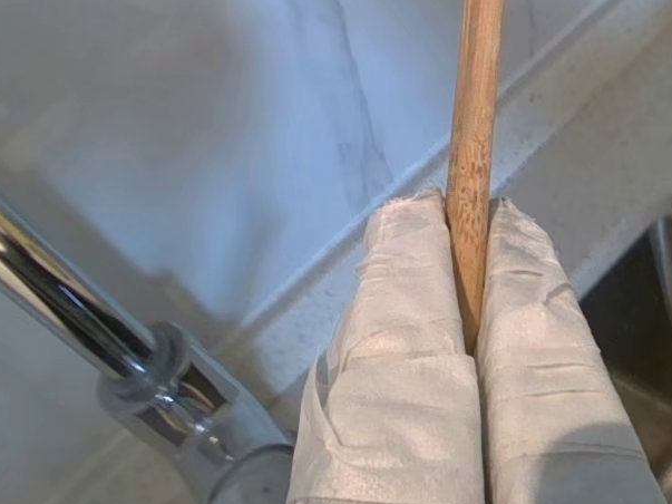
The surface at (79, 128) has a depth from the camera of 31 cm.
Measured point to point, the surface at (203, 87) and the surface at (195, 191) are 5 cm apart.
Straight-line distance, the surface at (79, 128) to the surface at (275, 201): 11 cm.
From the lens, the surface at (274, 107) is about 36 cm away.
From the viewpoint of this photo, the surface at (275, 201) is 38 cm away.
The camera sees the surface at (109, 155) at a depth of 32 cm.
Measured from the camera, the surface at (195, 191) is 35 cm away.
